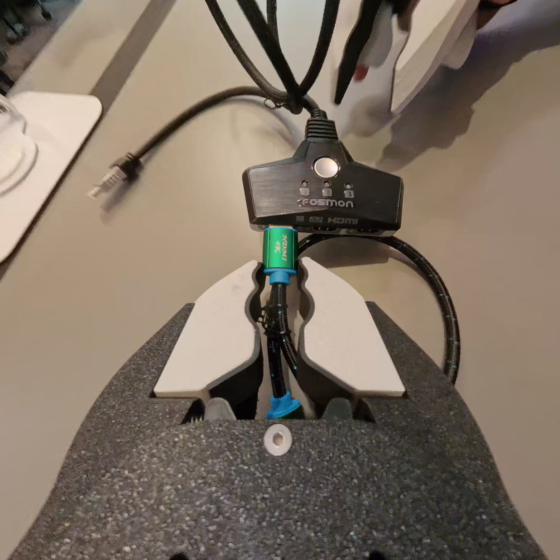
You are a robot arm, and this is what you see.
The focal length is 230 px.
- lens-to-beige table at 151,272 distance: 19.8cm
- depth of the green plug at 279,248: 12.7cm
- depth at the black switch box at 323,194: 13.6cm
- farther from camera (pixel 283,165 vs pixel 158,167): Pixel 158,167
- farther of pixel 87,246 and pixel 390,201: Pixel 87,246
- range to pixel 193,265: 19.3cm
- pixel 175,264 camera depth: 19.7cm
